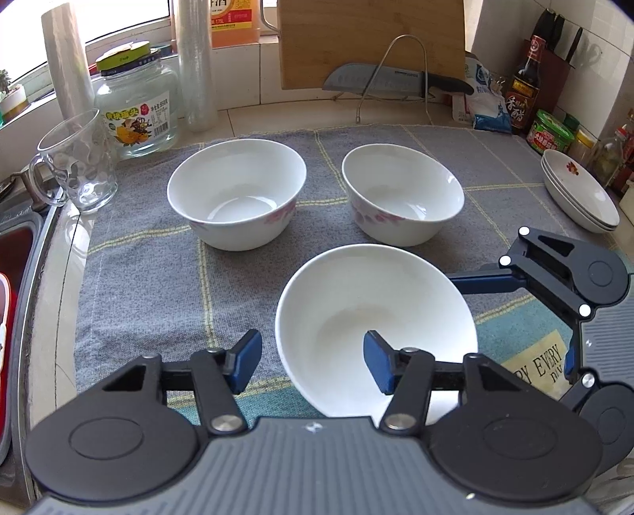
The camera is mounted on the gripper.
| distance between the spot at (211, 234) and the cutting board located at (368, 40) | 0.367 m |
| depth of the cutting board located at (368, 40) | 0.333 m |
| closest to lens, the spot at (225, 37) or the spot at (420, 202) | The spot at (420, 202) |
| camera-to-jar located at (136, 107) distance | 0.262 m |
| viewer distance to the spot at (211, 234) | 0.197 m |
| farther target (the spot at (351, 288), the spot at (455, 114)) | The spot at (455, 114) |
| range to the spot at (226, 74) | 0.369 m |
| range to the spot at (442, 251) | 0.257 m |
